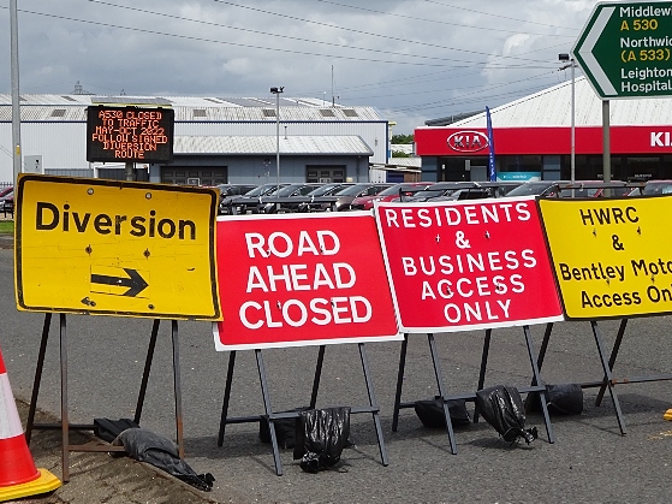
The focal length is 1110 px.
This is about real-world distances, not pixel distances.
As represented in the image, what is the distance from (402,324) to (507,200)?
1236 millimetres

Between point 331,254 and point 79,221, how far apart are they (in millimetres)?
1655

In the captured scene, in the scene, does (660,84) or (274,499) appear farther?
(660,84)

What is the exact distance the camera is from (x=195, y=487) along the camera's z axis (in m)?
6.02

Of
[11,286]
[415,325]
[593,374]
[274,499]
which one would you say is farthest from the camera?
[11,286]

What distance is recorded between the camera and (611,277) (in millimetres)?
7962

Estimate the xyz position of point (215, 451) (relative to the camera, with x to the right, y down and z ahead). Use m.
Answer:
(-0.78, 1.29, 7.23)

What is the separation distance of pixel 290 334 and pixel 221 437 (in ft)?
2.79

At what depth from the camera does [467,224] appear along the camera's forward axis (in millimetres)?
7762

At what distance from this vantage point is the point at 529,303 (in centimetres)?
775

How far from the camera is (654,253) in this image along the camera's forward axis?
8149 mm

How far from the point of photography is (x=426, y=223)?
768cm

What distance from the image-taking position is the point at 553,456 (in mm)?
6932

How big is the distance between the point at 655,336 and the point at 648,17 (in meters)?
4.80

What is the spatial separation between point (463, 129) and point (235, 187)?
41.6 ft

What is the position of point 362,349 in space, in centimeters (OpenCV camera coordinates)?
(17, 62, 714)

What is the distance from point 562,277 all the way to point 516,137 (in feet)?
173

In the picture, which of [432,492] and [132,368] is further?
[132,368]

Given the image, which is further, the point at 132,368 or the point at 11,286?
the point at 11,286

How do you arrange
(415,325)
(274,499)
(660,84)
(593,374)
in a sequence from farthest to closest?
1. (660,84)
2. (593,374)
3. (415,325)
4. (274,499)

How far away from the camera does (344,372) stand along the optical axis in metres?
10.1

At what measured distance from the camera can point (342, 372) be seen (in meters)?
10.1

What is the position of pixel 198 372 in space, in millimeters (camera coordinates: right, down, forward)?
(-1266, 1111, 10307)
